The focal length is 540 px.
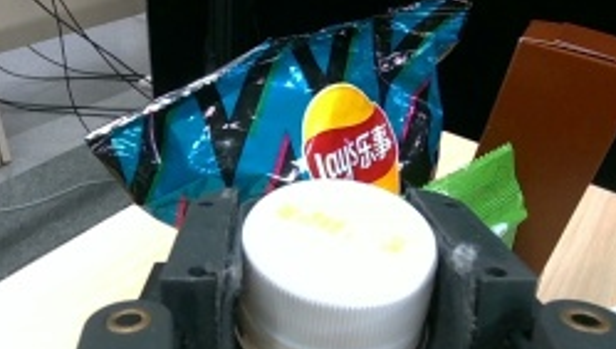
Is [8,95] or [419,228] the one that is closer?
[419,228]

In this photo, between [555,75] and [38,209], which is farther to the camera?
[38,209]

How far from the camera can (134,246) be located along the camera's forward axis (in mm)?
387

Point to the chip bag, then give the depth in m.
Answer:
(300, 124), 0.193 m

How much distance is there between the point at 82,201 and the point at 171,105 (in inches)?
55.12

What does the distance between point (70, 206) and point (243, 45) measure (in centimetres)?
64.4

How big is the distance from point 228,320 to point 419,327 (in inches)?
1.19

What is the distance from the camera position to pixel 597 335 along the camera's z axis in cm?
6.7

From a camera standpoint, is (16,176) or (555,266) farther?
(16,176)

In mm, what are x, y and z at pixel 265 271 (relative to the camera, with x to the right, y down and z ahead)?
(-6, 14, 79)

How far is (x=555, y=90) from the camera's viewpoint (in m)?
0.224

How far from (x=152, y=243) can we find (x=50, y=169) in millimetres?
1335

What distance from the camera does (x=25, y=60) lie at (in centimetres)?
208.4

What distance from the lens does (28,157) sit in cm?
159.7

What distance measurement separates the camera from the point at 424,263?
8.3 centimetres

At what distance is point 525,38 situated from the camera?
8.82 inches

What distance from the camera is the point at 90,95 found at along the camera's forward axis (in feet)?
6.399

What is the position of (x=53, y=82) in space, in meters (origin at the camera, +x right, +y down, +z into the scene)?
(-0.973, -0.350, 1.998)
